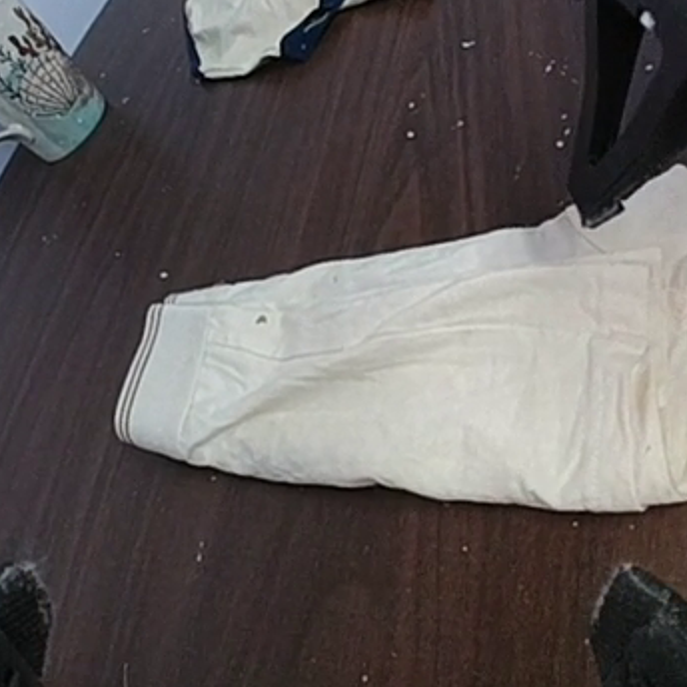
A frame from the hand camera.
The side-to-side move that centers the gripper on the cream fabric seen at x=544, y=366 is 7.1 centimeters right.
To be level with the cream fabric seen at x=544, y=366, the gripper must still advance 11.0 centimeters.
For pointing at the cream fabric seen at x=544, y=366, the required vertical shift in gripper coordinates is down.
